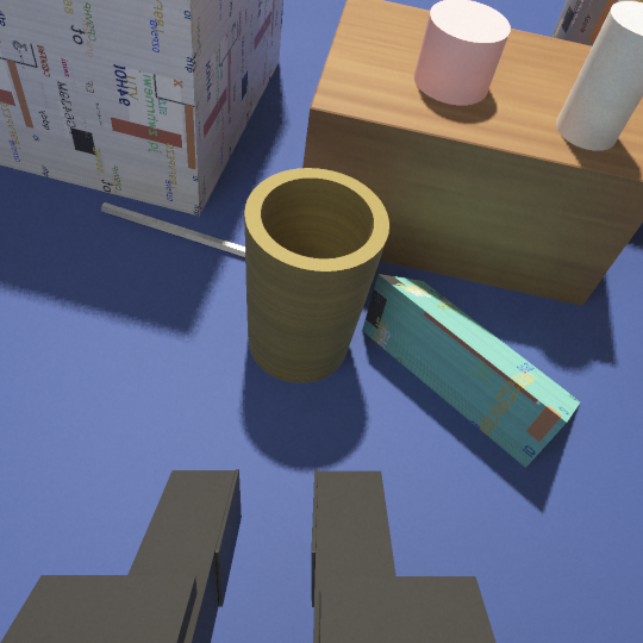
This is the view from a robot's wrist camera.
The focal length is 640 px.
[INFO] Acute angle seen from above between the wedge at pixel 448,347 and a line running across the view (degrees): 44
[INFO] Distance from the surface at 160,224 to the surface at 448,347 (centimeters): 12.9
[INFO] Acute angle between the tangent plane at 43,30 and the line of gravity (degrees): 0
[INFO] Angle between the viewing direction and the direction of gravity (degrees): 37
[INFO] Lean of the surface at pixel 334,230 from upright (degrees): 2
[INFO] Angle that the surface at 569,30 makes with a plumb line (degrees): 0
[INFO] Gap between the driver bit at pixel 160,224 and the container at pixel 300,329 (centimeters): 1.4
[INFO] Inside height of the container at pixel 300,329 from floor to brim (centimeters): 6.0
